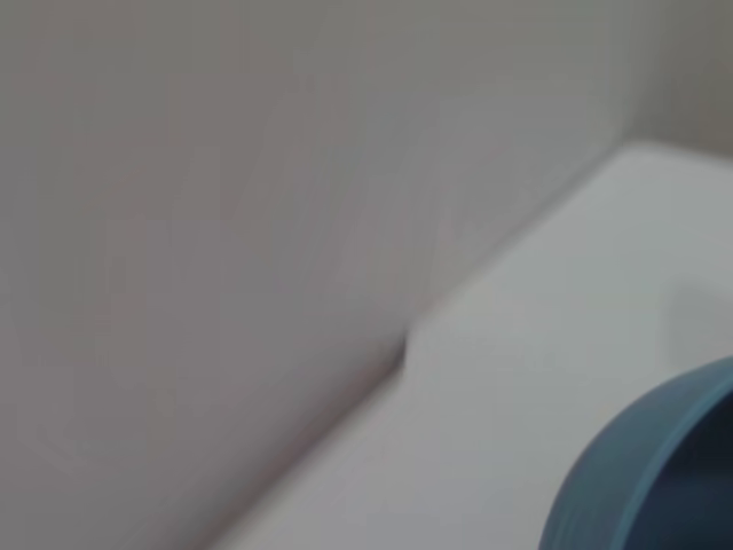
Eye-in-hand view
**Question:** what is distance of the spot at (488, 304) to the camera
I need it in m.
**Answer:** 0.514 m.

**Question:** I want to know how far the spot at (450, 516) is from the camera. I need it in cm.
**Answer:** 38.0 cm.

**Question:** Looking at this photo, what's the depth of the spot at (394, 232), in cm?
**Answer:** 47.6 cm.

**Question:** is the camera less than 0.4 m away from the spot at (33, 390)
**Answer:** Yes.

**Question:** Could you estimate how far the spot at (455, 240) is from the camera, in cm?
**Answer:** 53.5 cm.

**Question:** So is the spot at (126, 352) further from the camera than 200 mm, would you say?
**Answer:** Yes.

